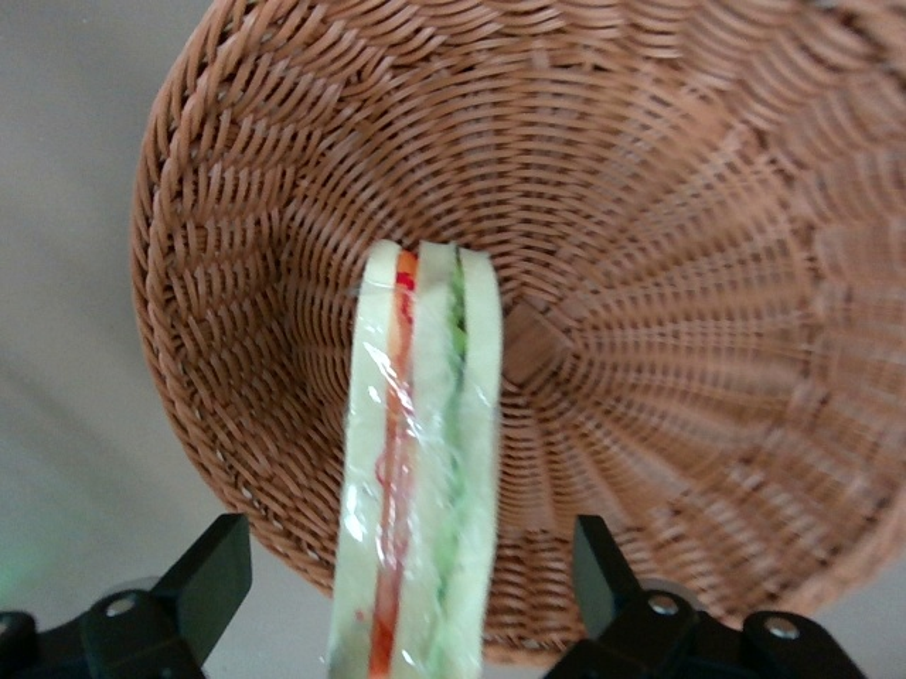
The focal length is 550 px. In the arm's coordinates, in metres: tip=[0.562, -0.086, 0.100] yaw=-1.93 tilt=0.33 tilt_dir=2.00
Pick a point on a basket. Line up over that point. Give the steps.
Basket: at (674, 173)
Spot straight below the gripper: (416, 521)
Gap right in the picture ≈ 0.072 m
Gap up in the picture ≈ 0.093 m
Picture right, in the arm's axes = (cos(yaw), sin(yaw)) = (cos(-1.93), sin(-1.93)) = (-0.352, -0.936)
Picture up, in the arm's axes = (-sin(yaw), cos(yaw)) = (0.936, -0.352)
Move = gap right * picture right + gap up * picture up = 0.072 * (-0.352, -0.936) + 0.093 * (0.936, -0.352) = (0.062, -0.100) m
Target = tip + move = (0.562, -0.086) + (0.062, -0.100) = (0.624, -0.186) m
Distance to move = sqrt(0.062^2 + (-0.100)^2) = 0.118 m
Lined up before the move (within 0.02 m)? 0.118 >= 0.02, so no
